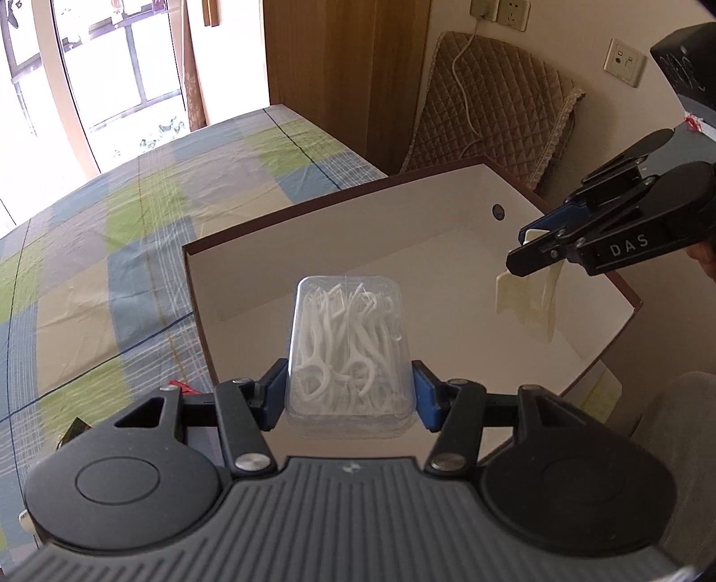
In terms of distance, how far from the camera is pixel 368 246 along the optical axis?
0.366m

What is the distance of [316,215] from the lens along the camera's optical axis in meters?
0.294

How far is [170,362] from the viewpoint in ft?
1.008

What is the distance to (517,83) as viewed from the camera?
58.7 cm

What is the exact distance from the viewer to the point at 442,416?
98mm

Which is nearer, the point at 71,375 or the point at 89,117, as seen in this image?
the point at 71,375

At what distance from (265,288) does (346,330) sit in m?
0.201

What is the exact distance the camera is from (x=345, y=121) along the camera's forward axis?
0.839 m

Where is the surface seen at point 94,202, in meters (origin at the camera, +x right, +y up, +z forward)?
(-0.473, 0.155, 0.468)

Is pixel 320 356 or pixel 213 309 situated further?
pixel 213 309

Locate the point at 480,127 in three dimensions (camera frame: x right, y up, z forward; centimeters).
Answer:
(32.5, 39.8, 72.5)

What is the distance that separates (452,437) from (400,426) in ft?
0.205

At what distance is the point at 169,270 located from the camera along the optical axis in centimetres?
38.0

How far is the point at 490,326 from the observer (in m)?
0.339

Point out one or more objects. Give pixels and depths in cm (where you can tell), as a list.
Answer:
- clip (528, 300)
- quilted chair cushion (492, 103): 66.6 cm

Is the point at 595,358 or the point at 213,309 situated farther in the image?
the point at 213,309

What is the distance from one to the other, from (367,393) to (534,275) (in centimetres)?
14.5

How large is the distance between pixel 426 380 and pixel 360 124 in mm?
908
